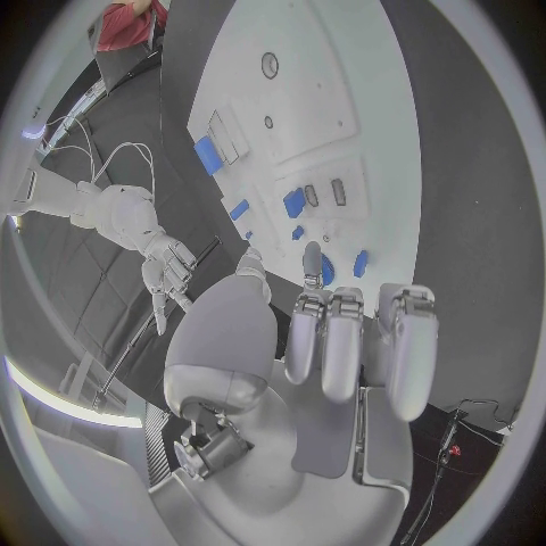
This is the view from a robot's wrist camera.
* **the spot at pixel (x=372, y=299) distance from lens (centimetres):** 20.1
* **pixel of the board:** (x=284, y=126)
* **can in view:** no
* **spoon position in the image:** spoon not found
